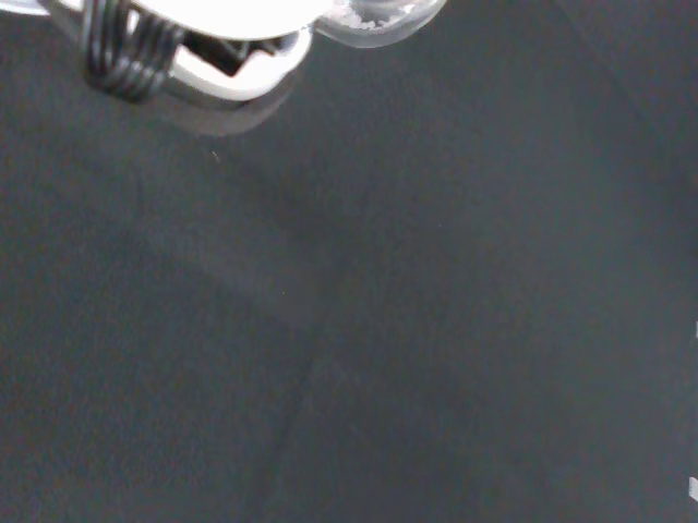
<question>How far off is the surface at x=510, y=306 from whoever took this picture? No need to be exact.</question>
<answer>50 centimetres.</answer>
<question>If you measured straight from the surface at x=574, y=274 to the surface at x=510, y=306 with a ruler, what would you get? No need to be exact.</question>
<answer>10 centimetres.</answer>
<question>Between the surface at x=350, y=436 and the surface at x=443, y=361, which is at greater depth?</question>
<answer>The surface at x=443, y=361.</answer>
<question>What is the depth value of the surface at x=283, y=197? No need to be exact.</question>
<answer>37 centimetres.</answer>
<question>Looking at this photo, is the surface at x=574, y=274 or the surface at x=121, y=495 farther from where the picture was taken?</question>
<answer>The surface at x=574, y=274.</answer>
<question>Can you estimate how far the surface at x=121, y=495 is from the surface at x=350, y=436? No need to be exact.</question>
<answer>13 centimetres.</answer>
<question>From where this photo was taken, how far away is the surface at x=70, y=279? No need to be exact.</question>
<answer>29 centimetres.</answer>
